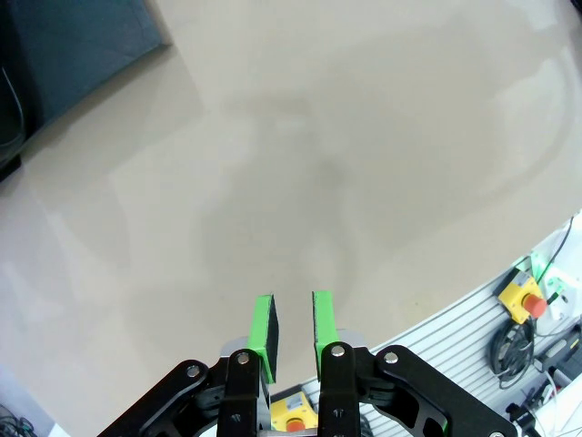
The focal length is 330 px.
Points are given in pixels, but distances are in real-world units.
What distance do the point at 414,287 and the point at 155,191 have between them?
311 mm

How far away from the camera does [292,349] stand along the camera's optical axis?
37.7 cm

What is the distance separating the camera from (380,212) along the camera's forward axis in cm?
34.6

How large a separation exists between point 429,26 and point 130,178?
1.194 ft

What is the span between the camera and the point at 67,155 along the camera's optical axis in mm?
293

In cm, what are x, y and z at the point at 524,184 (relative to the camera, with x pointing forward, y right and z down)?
(35.9, 30.7, -5.2)

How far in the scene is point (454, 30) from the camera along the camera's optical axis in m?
0.30

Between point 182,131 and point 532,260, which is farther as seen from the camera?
point 532,260

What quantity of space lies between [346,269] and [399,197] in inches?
3.87

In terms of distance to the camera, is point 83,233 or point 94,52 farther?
point 83,233

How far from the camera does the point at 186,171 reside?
0.31m

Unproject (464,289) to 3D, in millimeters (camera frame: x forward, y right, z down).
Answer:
(386, 225, 87)

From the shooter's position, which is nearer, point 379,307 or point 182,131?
point 182,131

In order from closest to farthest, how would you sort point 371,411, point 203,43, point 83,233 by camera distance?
point 203,43 → point 83,233 → point 371,411

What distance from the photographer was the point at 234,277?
346 millimetres

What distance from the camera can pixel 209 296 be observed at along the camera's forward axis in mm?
349

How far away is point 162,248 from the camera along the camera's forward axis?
330mm

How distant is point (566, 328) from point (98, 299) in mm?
995

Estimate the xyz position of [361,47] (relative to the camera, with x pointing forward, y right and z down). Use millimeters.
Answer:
(301, 71, -181)

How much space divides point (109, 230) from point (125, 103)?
0.14 meters

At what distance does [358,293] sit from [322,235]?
8.4 centimetres

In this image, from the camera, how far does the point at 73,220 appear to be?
0.31 meters

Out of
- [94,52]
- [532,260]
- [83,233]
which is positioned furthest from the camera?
[532,260]
